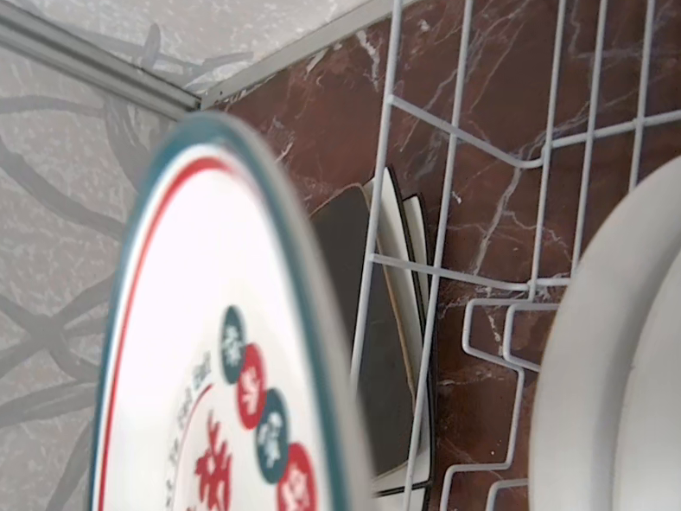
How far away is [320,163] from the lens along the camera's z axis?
0.555 metres

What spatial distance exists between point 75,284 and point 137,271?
22.36 inches

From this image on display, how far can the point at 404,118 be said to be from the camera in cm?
48.7

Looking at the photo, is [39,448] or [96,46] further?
[96,46]

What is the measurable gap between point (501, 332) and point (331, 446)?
0.328 metres

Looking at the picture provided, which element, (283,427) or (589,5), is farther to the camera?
(589,5)

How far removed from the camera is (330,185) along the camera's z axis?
535 mm

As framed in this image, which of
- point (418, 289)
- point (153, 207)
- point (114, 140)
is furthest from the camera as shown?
point (114, 140)

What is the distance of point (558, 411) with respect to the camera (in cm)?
15.6

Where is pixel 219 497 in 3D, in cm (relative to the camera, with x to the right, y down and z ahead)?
(-3.0, 5.7, 13.9)

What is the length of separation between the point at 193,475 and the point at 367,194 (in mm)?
308

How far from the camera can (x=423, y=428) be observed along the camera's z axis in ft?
1.198

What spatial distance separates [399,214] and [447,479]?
0.570ft

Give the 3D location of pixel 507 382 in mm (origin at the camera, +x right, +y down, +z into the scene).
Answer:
(107, 78, 368)

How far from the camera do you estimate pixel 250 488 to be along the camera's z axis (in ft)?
0.411

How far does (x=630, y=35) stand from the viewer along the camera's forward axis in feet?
1.205

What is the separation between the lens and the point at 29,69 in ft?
2.229

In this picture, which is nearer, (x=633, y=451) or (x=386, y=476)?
(x=633, y=451)

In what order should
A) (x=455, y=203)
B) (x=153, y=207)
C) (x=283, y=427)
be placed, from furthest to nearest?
1. (x=455, y=203)
2. (x=153, y=207)
3. (x=283, y=427)

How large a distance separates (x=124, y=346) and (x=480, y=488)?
26.4 centimetres

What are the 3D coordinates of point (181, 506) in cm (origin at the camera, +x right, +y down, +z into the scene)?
(-4.6, 6.8, 15.9)

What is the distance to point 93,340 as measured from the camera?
693mm
